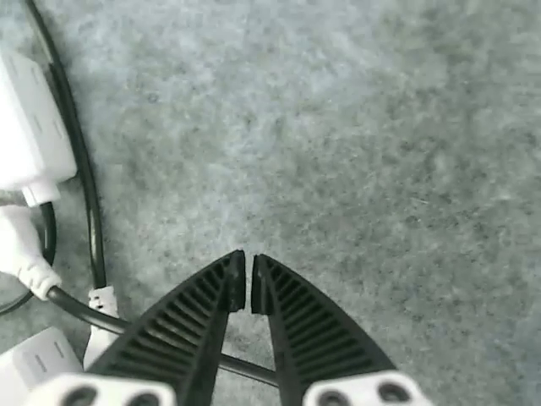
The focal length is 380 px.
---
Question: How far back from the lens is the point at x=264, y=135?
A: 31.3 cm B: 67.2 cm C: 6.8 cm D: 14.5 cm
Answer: D: 14.5 cm

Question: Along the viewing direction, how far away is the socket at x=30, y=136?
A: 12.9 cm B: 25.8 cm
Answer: A: 12.9 cm

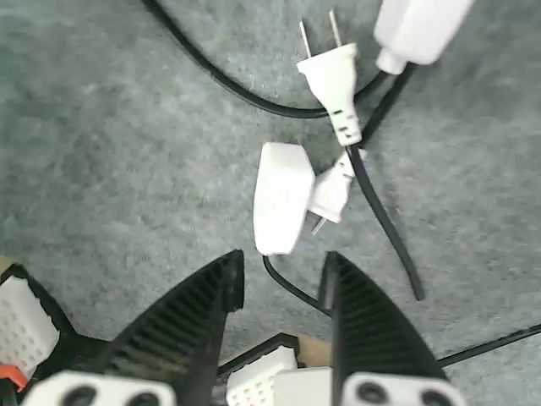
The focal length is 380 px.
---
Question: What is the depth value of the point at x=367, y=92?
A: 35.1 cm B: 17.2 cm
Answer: B: 17.2 cm

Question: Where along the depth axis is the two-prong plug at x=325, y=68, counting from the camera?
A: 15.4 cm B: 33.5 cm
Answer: A: 15.4 cm

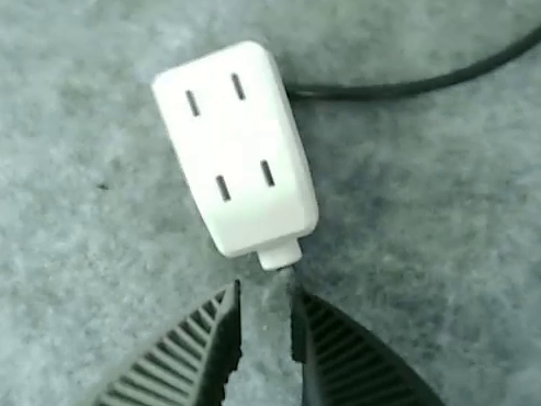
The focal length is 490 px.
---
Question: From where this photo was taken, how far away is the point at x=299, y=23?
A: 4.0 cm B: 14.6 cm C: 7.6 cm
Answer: B: 14.6 cm

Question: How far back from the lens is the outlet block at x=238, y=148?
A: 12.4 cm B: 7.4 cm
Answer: A: 12.4 cm

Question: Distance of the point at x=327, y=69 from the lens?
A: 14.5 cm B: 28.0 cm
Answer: A: 14.5 cm

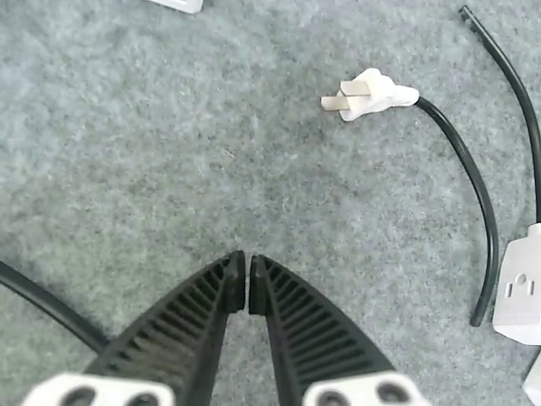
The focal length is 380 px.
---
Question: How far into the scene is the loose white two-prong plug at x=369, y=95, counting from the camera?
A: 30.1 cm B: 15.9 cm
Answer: B: 15.9 cm

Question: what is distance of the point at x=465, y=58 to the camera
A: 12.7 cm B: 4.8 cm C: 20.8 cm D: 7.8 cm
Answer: C: 20.8 cm

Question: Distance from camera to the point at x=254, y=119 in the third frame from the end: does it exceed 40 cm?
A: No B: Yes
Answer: A: No

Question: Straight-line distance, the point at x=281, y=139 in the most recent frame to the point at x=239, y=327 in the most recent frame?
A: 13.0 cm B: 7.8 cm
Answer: B: 7.8 cm

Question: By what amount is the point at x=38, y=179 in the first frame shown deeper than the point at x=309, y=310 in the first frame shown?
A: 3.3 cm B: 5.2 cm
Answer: A: 3.3 cm

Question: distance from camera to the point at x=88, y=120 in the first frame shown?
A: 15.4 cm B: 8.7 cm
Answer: A: 15.4 cm

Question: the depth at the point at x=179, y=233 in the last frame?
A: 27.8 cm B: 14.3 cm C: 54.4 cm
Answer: B: 14.3 cm

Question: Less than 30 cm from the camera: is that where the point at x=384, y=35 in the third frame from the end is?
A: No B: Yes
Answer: B: Yes

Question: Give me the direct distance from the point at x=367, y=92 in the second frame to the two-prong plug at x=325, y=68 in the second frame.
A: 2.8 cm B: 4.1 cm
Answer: A: 2.8 cm

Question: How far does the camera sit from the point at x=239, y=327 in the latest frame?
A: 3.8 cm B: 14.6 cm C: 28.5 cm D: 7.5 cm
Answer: B: 14.6 cm

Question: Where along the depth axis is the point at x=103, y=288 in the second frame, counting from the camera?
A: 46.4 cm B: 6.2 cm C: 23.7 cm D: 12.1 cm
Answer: C: 23.7 cm

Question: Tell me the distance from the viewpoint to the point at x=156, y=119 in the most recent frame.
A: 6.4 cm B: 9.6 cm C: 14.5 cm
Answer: C: 14.5 cm

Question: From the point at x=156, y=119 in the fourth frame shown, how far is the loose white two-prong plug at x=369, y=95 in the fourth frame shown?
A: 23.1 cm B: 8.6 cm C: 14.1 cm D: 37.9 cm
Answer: B: 8.6 cm

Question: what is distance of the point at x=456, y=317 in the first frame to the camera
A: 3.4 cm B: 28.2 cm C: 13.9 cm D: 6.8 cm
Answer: C: 13.9 cm

